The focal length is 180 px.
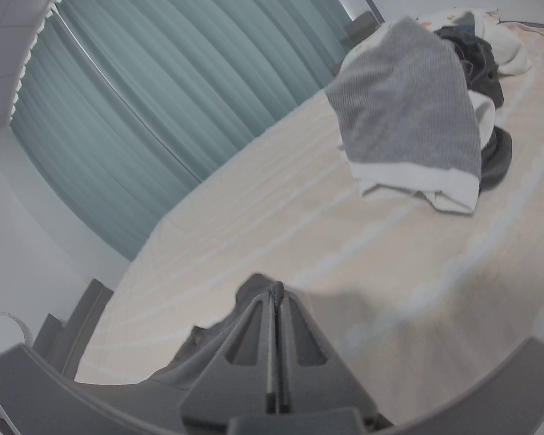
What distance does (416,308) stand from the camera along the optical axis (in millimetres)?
105

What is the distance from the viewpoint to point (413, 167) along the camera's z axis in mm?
141

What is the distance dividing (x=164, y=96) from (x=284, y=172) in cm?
133.3

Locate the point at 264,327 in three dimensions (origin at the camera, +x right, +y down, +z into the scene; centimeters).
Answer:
(-0.3, 4.4, 6.9)

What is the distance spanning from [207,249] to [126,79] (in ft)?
5.085

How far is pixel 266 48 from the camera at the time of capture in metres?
0.954

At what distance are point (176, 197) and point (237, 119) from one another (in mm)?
928

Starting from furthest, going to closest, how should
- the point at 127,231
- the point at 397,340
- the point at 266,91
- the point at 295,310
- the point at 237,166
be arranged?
the point at 127,231 > the point at 266,91 > the point at 237,166 > the point at 397,340 > the point at 295,310

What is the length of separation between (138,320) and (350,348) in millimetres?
493

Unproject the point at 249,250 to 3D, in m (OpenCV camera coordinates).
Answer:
(-0.035, 0.051, 0.286)

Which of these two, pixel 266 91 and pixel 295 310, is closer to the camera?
pixel 295 310

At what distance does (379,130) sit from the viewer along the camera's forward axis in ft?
0.596

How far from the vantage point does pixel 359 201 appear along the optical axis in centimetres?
20.5

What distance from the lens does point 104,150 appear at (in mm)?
1255

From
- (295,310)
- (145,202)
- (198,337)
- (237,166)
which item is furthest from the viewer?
(145,202)

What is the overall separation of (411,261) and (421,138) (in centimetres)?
11.3

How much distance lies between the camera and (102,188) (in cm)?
148.3

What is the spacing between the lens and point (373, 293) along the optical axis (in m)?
0.133

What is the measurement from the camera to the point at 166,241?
68.0 cm

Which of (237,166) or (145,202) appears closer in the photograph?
(237,166)

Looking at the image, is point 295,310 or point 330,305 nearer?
point 295,310

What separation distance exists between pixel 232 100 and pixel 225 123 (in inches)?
7.29

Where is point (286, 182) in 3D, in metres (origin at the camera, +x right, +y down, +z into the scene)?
(0.028, -0.068, 0.357)
